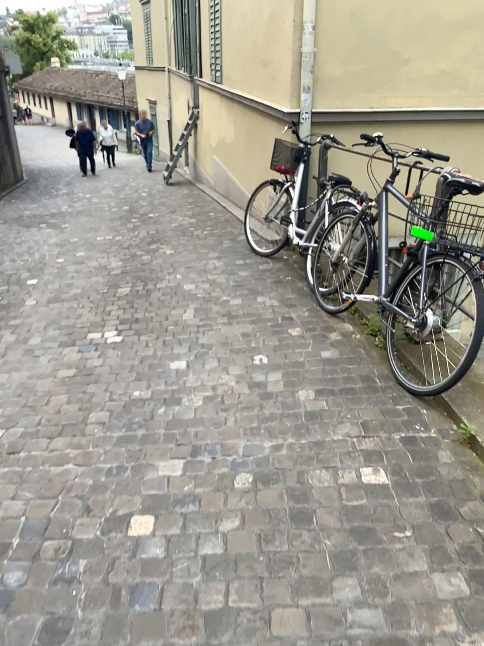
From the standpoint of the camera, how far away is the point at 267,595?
1.64 meters

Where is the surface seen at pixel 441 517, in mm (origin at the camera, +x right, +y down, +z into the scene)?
(704, 707, 1901)

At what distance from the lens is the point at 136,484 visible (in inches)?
84.2

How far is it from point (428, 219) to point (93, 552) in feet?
7.49

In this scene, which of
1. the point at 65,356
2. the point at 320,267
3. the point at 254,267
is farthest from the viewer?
the point at 254,267

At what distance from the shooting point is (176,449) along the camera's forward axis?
2.34 metres

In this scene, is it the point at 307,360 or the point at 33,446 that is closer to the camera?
the point at 33,446

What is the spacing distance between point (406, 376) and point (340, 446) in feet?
2.35

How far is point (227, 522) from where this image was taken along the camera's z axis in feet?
6.32

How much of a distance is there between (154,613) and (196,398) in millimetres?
1213

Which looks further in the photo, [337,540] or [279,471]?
[279,471]

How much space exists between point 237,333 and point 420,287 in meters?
1.19

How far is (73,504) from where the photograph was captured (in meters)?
2.05

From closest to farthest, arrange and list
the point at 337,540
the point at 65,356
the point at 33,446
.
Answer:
the point at 337,540, the point at 33,446, the point at 65,356

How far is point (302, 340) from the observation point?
331 centimetres

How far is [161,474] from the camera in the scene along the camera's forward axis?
219 centimetres

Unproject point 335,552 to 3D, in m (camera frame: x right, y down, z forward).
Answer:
(0.31, 0.78, 1.78)

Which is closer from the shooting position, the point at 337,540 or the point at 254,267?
the point at 337,540

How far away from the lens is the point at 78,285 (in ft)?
14.8

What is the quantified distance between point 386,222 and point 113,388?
1779 millimetres

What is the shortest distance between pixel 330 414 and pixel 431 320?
0.72 m

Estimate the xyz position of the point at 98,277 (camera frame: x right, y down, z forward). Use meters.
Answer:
(-1.23, -0.33, 4.67)

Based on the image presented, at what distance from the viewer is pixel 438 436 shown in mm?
2338
